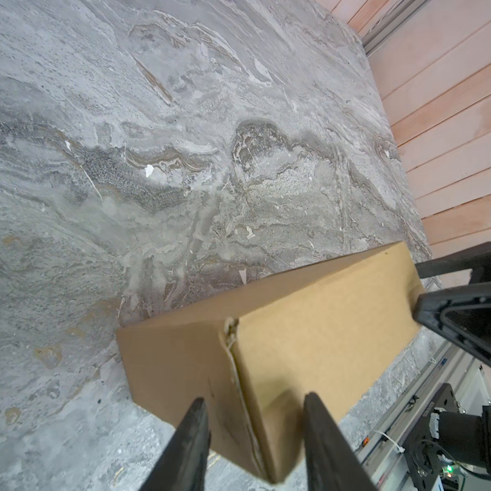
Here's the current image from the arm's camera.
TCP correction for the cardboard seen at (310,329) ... Right 2.3 centimetres; up 1.5 centimetres
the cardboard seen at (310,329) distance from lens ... 10.6 centimetres
